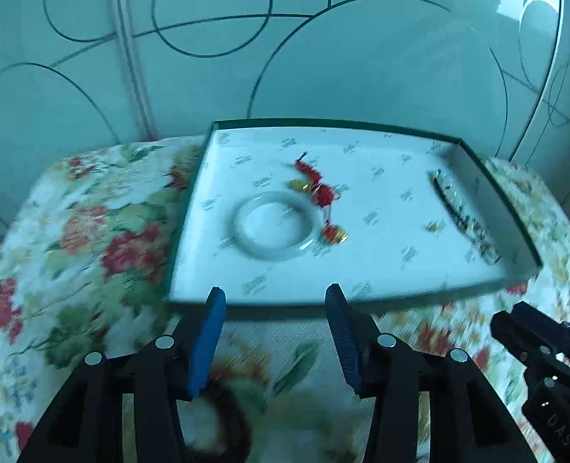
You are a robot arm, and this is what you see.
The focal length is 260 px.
Q: Give me the range from the camera to the point at (210, 321). Roughly is fine. Spell it out.
A: Ninety-four millimetres
Q: Give me the range from the camera to the point at (127, 374). Roughly is fine. Spell it out.
A: Sixty-two millimetres
Q: Give me the range from the camera to the point at (329, 343). Roughly is fine. Spell it out.
A: One hundred fifty-seven millimetres
